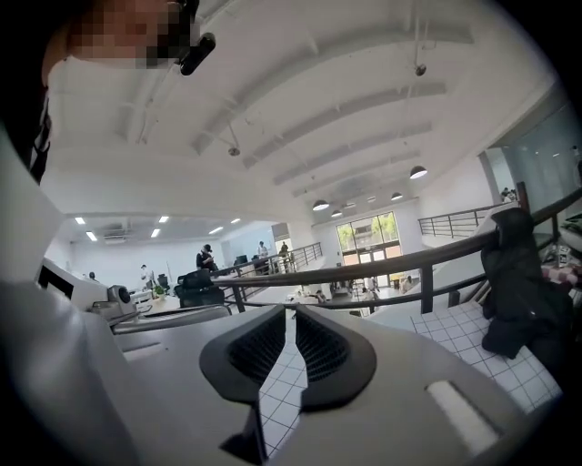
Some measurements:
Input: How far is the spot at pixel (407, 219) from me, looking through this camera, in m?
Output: ~4.662 m
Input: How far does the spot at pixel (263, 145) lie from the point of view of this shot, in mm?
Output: ~3002 mm
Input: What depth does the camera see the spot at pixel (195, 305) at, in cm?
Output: ~104.3 cm
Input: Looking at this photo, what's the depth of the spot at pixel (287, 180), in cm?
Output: ~455.4 cm
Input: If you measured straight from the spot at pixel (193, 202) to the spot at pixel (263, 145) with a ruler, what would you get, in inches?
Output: ~83.6 in
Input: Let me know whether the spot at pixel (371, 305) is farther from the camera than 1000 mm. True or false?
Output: false
